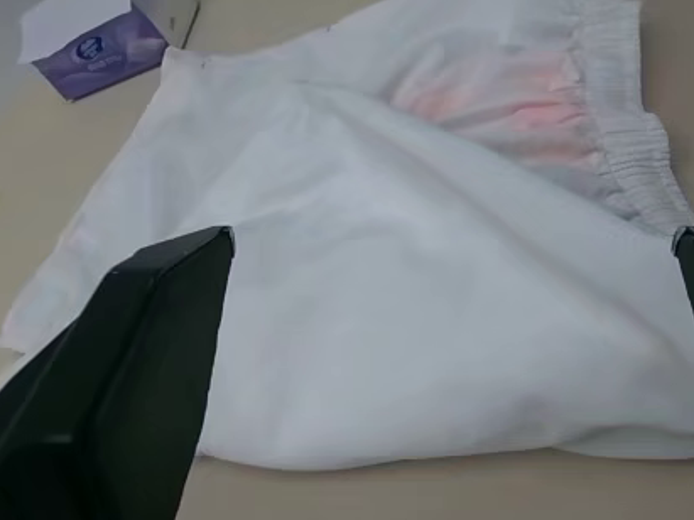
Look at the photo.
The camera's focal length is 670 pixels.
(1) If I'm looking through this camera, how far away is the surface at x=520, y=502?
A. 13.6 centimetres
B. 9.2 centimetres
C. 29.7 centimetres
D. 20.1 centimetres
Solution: D
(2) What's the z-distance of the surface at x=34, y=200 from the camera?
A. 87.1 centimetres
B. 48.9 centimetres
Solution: B
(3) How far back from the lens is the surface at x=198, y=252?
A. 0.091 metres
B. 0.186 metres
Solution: A
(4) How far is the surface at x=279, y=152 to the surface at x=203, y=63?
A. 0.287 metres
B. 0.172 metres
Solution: B
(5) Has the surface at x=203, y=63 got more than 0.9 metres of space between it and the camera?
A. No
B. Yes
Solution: A
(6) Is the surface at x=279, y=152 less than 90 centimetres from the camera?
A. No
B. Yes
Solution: B
